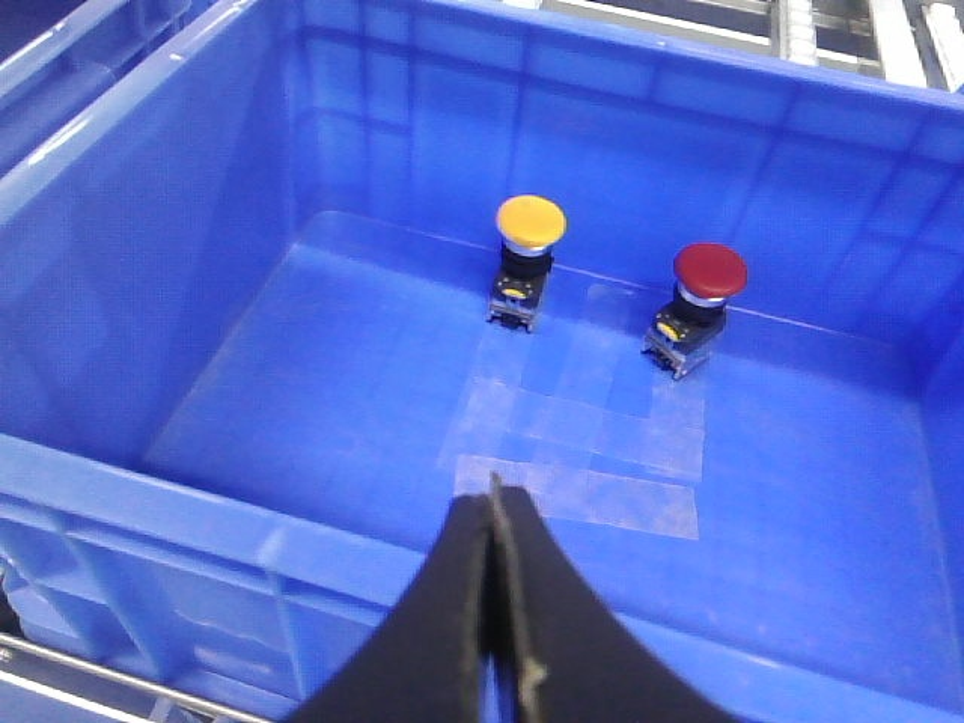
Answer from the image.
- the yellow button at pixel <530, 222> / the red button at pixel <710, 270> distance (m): 0.099
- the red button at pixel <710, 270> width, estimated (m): 0.038
